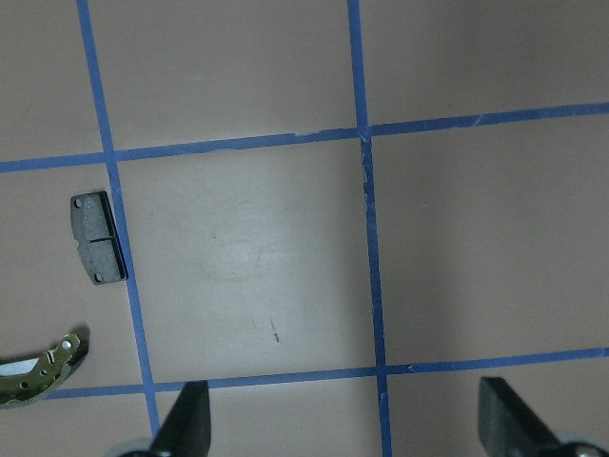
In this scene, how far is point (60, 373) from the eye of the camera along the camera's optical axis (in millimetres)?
432

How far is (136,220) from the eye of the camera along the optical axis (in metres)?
0.429

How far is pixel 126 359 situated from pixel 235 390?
0.386 ft

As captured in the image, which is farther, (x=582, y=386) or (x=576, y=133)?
(x=582, y=386)

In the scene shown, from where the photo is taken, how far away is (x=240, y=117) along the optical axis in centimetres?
40.9

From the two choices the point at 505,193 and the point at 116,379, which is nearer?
the point at 505,193

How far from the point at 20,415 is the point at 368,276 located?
40.1 cm

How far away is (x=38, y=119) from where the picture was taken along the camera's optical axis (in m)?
0.413

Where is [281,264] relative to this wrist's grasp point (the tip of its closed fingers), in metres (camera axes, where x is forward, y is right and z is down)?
(0.274, -0.038, -0.024)

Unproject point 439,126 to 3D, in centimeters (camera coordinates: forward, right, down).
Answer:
(40.6, 12.1, -9.6)

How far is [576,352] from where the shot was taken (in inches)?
17.46

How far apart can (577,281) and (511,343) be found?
0.286 feet

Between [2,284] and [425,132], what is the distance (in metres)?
0.443

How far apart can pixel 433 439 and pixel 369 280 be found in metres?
0.188

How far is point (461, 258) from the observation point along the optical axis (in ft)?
1.405

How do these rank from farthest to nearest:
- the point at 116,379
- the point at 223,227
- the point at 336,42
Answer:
the point at 116,379 → the point at 223,227 → the point at 336,42

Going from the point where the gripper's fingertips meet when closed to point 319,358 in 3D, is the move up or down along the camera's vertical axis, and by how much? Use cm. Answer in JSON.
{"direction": "down", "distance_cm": 7.4}

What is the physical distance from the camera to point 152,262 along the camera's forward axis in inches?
17.19

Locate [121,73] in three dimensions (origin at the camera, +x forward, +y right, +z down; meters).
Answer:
(0.404, -0.170, -0.143)

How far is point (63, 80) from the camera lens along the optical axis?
0.406m

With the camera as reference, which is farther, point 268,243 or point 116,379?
point 116,379

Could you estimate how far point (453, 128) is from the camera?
1.330 feet

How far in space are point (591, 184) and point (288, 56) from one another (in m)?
0.305

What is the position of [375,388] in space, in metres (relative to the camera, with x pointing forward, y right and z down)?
(0.456, 0.071, 0.164)

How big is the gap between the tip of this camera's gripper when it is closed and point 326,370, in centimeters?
30.6

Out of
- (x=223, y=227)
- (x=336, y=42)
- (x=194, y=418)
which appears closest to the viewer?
(x=194, y=418)

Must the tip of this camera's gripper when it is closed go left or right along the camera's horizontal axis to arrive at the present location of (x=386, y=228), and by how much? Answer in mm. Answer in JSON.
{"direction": "right", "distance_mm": 64}
